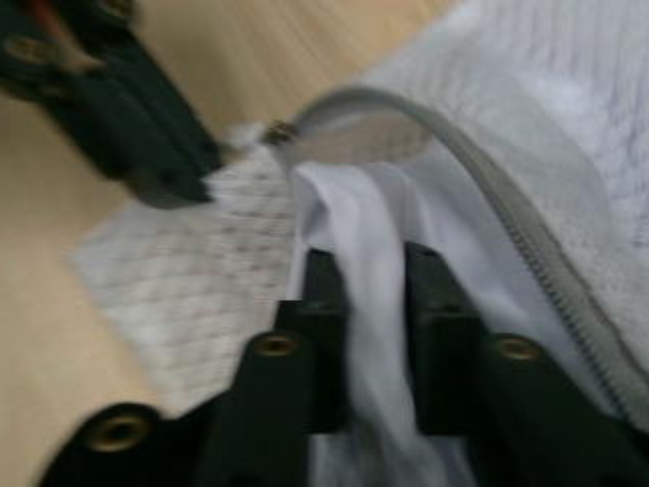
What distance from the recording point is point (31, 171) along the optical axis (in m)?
0.160

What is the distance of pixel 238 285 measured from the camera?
130mm

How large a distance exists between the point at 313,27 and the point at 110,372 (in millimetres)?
155

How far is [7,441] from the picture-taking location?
0.127m

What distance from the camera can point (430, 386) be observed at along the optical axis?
7.2 cm

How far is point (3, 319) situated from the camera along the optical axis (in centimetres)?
14.0

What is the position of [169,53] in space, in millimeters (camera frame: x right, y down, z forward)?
(-64, -79, 182)

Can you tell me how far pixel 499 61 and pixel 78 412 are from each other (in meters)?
0.186

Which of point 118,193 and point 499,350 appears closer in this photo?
point 499,350

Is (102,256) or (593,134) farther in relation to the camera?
(593,134)

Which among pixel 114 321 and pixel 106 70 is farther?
pixel 114 321

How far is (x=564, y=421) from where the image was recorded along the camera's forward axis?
0.052 metres

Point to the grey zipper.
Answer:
(506, 222)

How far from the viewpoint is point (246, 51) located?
7.19 inches

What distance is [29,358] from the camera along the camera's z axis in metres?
0.136

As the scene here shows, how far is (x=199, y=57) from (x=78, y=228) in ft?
0.276

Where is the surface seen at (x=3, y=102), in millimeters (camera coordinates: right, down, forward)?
(-126, -55, 171)

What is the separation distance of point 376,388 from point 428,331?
0.046 ft
